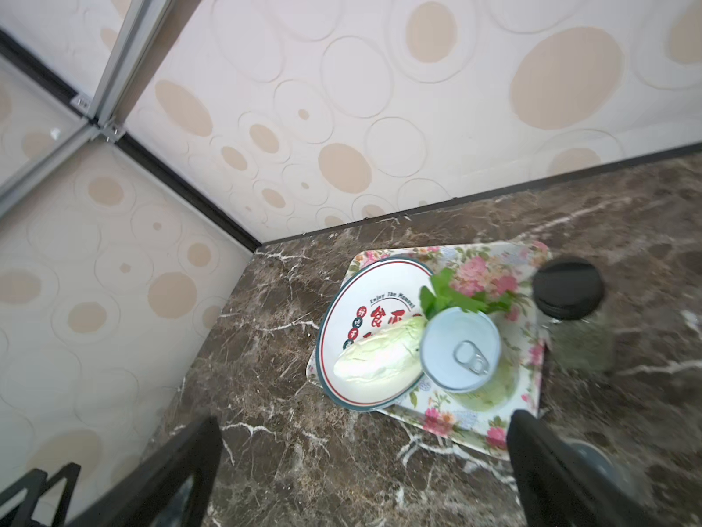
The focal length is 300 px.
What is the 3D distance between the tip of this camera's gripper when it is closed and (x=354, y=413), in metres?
0.300

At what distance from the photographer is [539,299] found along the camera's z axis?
20.5cm

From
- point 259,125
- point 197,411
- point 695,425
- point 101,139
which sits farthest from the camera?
point 101,139

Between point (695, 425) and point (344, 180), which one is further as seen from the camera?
point (344, 180)

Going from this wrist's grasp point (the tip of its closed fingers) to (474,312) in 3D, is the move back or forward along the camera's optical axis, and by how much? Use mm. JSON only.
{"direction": "forward", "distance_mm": 171}

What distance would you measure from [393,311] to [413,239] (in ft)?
0.416

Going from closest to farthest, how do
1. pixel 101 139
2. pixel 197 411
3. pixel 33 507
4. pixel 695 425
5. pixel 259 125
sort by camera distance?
pixel 695 425 → pixel 33 507 → pixel 259 125 → pixel 197 411 → pixel 101 139

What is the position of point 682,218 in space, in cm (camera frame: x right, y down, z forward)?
(31.0, -3.9, 26.1)

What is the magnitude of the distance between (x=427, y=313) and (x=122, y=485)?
0.257m

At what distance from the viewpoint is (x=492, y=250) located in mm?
358

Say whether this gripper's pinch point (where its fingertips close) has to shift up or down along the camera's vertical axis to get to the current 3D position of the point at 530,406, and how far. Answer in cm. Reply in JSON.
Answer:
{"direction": "down", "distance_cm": 6.7}

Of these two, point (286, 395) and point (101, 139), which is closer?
point (286, 395)

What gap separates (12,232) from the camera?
0.560m

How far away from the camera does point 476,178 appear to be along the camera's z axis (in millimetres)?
450

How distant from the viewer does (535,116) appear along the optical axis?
0.354 m

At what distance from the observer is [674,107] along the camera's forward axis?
29.7 cm

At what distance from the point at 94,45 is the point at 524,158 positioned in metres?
0.722

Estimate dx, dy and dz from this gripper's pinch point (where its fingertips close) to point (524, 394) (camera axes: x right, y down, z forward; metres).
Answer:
(0.156, 0.062, 0.169)

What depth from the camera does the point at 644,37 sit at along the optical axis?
0.265 metres

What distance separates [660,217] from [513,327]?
0.560 ft

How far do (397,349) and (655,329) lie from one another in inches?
8.68

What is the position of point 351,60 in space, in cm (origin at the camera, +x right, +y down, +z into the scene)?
(0.2, -24.8, 38.3)

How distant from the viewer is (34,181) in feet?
1.877

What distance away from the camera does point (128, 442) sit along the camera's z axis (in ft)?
2.139

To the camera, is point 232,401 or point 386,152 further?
point 232,401

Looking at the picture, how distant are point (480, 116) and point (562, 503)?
15.99 inches

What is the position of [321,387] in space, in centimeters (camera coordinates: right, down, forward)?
(-3.9, 15.5, 39.9)
